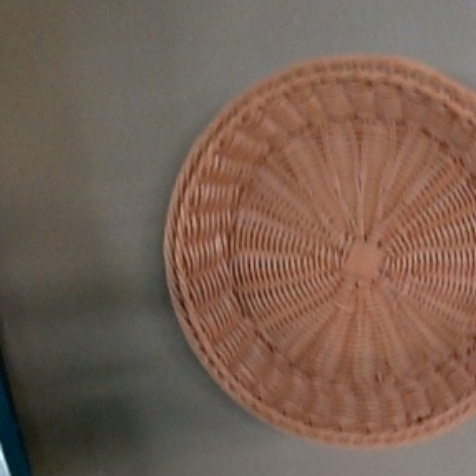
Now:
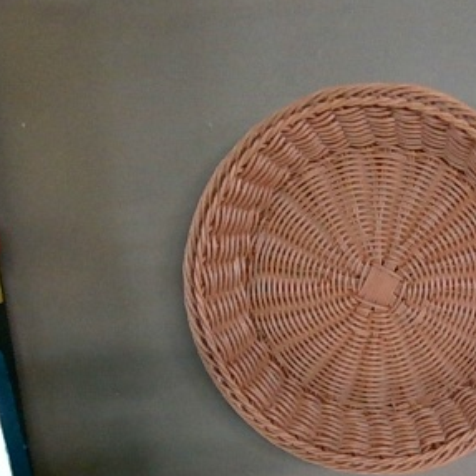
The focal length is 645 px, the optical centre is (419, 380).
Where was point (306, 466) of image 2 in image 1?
[294, 441]
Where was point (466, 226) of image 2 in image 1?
[449, 199]
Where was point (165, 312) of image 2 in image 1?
[148, 290]
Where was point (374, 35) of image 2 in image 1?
[351, 0]
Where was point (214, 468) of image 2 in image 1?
[205, 442]
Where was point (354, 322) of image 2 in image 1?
[338, 298]
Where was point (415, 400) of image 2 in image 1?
[401, 374]
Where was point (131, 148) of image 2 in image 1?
[105, 123]
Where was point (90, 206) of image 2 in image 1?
[66, 183]
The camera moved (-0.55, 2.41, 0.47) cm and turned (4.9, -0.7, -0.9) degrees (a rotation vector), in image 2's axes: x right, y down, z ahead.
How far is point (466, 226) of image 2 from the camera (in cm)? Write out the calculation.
Same point in image 1: (449, 199)
Lens distortion: small
Corrected for the turn = (449, 199) rotated by (-4.9, 0.7, 0.9) degrees = (459, 258)
Parallax in y = 258 − 226 = 32 px
Pixels from centre = 258 − 380 = -122 px
Depth = (focal length × move down − pixels from centre × move ahead) / parallax = (645 × 2.41 − (-122) × 0.47) / 32 = (1554.45 − (-57.34)) / 32 = 1611.79 / 32 = 50.4 cm
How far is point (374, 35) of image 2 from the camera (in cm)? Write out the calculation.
Same point in image 1: (351, 0)
Lens distortion: small
Corrected for the turn = (351, 0) rotated by (-4.9, 0.7, 0.9) degrees = (367, 70)
Parallax in y = 70 − 35 = 35 px
Pixels from centre = 70 − 380 = -310 px
Depth = (focal length × move down − pixels from centre × move ahead) / parallax = (645 × 2.41 − (-310) × 0.47) / 35 = (1554.45 − (-145.7)) / 35 = 1700.15 / 35 = 48.6 cm
